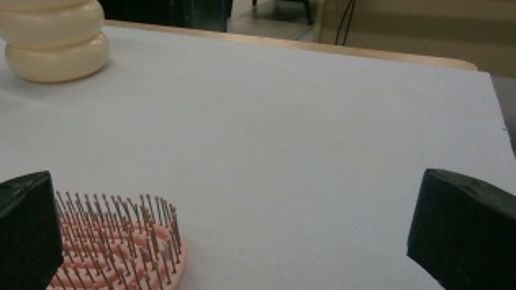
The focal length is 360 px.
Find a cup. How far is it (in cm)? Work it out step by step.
Position in the image: (51, 35)
Opposite edges: (2, 38), (105, 38)
Size in pixels = 105 − 2 = 103 px
True size ≈ 9.3 cm
Distance from the camera = focal length × true size / size in pixels = 360 × 9.3 / 103 = 32.5 cm
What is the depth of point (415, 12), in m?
1.248
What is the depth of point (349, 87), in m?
0.323
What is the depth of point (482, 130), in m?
0.258
